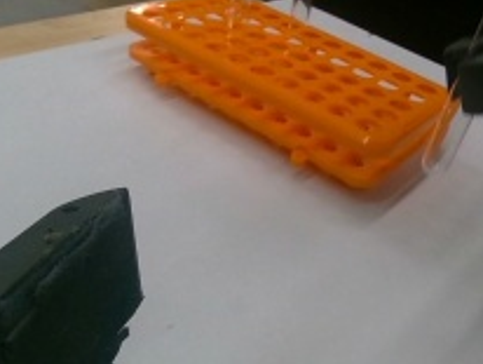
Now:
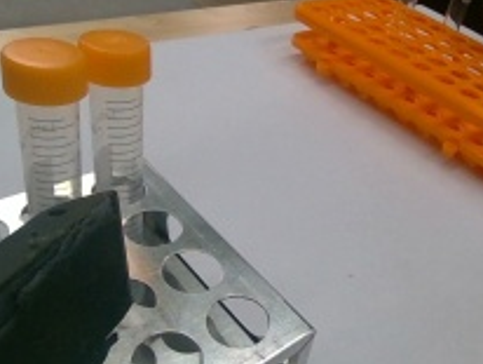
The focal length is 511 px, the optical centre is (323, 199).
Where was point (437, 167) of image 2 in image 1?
[287, 180]
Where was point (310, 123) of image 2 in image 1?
[144, 145]
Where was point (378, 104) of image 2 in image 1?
[226, 114]
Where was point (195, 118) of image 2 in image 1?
[0, 154]
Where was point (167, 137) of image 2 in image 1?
out of view
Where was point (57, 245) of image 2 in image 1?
on the gripper
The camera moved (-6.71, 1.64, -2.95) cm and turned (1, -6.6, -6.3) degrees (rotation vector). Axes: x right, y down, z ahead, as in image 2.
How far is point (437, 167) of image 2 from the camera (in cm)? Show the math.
Same point in image 1: (287, 180)
Lens distortion: small
Without the rotation = (287, 180) rotated by (-1, 6.6, 6.3) degrees = (348, 188)
Disparity in x = 348 - 437 = -89 px
Pixels from centre = 348 - 323 = 25 px
Depth = (focal length * move right - pixels from centre * move ahead) / disparity = (511 * (-6.71) - 25 * (-2.95)) / (-89) = (-3428.81 - (-73.75)) / (-89) = -3355.06 / (-89) = 37.7 cm
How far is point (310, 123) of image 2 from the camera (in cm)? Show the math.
Same point in image 1: (144, 145)
Lens distortion: small
Without the rotation = (144, 145) rotated by (-1, 6.6, 6.3) degrees = (214, 140)
Disparity in x = 214 - 310 = -96 px
Pixels from centre = 214 - 323 = -109 px
Depth = (focal length * move right - pixels from centre * move ahead) / disparity = (511 * (-6.71) - (-109) * (-2.95)) / (-96) = (-3428.81 - 321.55) / (-96) = -3750.36 / (-96) = 39.1 cm
